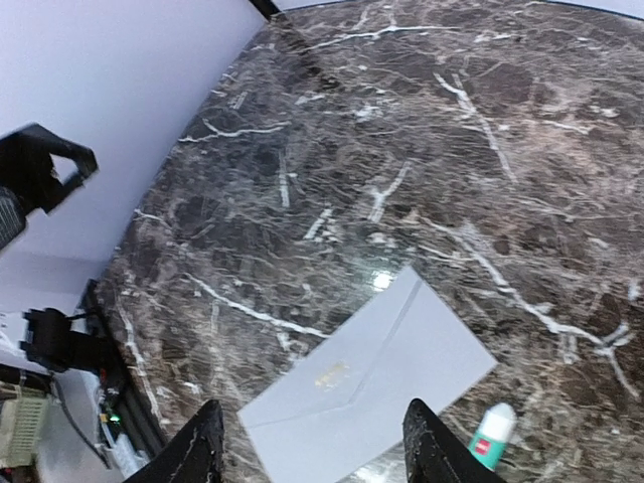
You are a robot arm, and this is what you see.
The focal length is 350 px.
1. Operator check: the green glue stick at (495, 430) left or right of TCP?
right
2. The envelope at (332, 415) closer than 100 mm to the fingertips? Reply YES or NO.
NO
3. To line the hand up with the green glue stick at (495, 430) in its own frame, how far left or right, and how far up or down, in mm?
right: 118 mm; down: 100 mm
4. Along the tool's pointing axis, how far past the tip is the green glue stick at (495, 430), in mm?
about 48 mm
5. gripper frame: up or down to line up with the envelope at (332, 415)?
down
